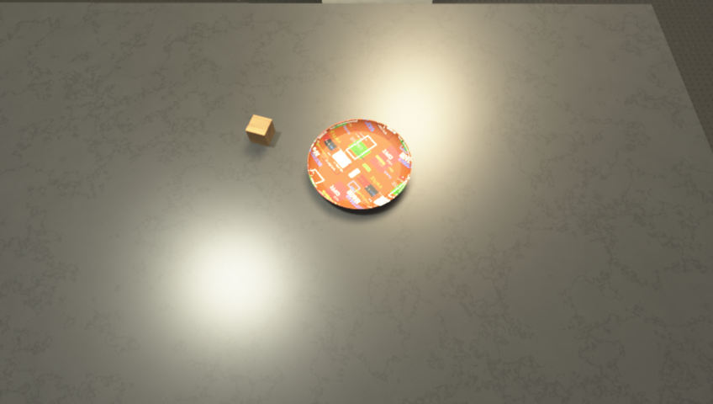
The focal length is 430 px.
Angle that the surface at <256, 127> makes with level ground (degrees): 1
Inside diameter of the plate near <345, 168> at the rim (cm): 17
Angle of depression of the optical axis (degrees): 64
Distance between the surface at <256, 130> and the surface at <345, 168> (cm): 16
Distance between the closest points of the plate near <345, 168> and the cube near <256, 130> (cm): 8
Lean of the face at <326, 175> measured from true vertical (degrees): 90
